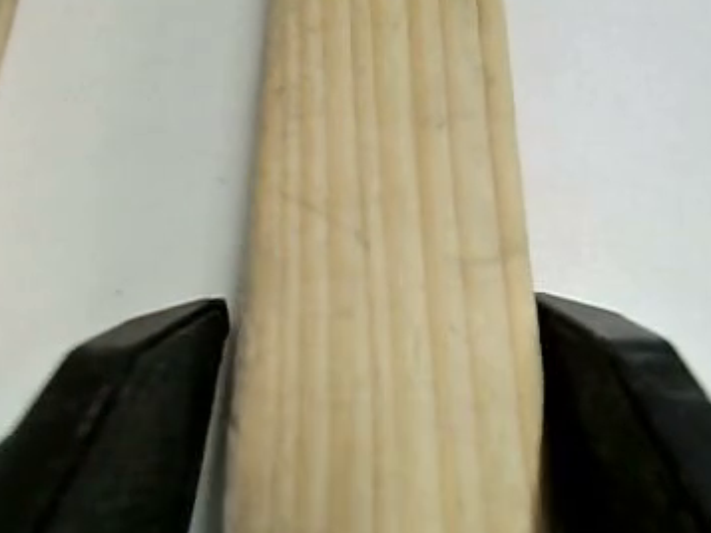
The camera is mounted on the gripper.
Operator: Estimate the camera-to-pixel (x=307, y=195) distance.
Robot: It's about 9.5 cm away.
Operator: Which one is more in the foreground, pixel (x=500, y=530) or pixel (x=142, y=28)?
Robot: Pretty sure it's pixel (x=500, y=530).
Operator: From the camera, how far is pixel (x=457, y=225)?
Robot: I'd estimate 8.9 cm.
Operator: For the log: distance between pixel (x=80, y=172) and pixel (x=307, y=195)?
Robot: Around 5.1 cm, point to point.
